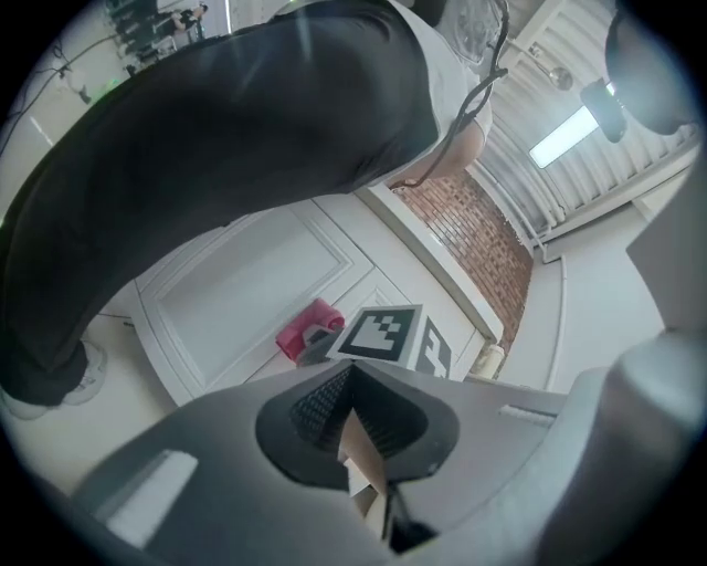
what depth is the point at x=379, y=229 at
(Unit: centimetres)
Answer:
Depth: 36.3cm.
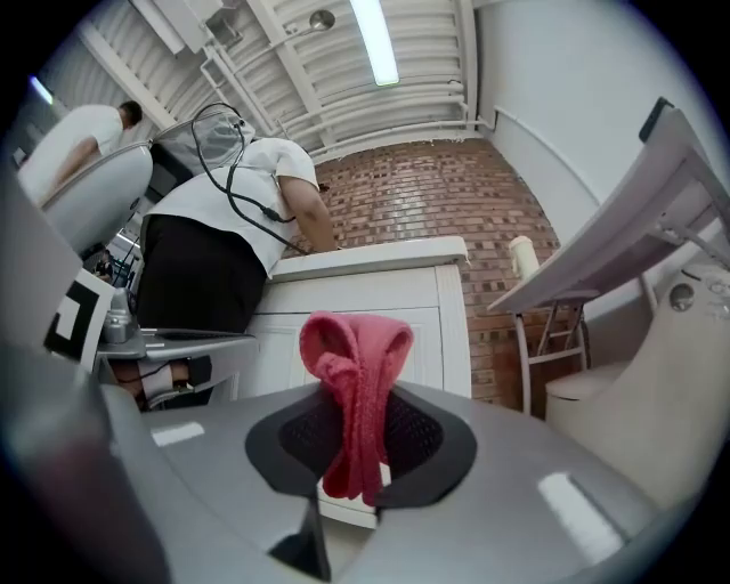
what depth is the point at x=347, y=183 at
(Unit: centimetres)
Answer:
Depth: 135.3cm.
